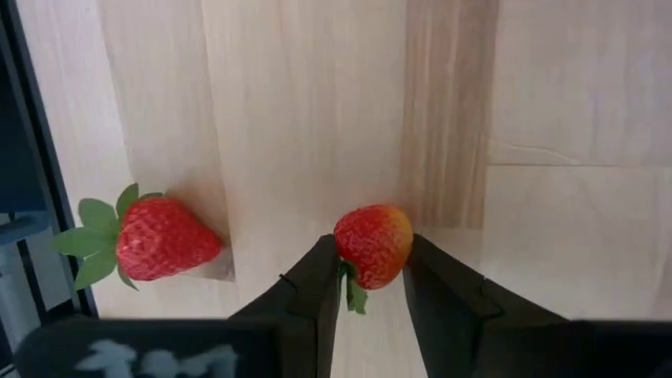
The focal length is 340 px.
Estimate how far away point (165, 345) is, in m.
0.035
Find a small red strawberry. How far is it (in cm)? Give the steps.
Location: (374, 244)
Edge pixels: (366, 207), (385, 286)
Span in the image = √((385 - 366)² + (286 - 207)²) = 81 px
Real span ≈ 2.3 cm
Distance from the camera = focal length · real span / span in the image = 340 · 2.3 / 81 = 9.7 cm
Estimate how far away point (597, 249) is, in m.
0.095
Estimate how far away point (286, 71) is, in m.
0.111
